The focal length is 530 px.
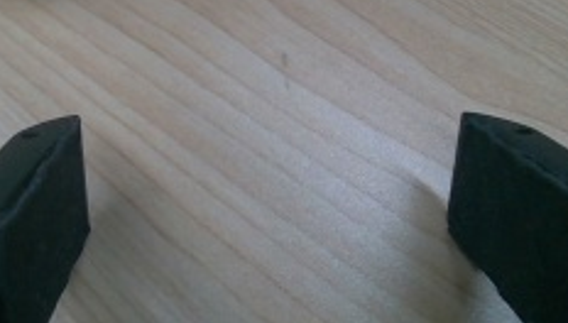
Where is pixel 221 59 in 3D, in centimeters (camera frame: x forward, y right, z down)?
(13.1, -1.6, -2.5)

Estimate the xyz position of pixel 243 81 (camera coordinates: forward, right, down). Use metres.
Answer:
(0.129, -0.010, -0.020)

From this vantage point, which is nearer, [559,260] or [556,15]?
[559,260]

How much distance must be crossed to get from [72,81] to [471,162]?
0.296 ft

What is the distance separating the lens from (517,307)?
0.273 feet

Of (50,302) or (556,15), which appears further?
(556,15)

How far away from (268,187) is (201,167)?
0.015m

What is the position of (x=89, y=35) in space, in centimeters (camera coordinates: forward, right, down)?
(13.0, -5.0, -3.2)

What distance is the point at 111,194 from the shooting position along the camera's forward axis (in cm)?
11.4

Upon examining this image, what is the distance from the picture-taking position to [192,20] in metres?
0.135

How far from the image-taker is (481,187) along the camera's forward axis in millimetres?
89

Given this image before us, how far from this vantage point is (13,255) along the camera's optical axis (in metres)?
0.062

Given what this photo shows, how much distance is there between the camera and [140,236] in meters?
0.111

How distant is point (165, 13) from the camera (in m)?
0.135

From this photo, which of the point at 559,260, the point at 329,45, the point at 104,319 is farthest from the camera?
the point at 329,45

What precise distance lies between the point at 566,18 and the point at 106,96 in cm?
12.2

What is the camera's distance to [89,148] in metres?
0.118

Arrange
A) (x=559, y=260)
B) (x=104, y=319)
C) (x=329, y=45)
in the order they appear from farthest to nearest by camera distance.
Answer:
(x=329, y=45) > (x=104, y=319) > (x=559, y=260)

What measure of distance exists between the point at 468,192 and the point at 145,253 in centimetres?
6.3

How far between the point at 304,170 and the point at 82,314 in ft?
0.181

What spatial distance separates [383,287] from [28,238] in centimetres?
7.2

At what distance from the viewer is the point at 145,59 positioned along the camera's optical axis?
12.9cm

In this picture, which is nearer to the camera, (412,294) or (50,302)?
(50,302)
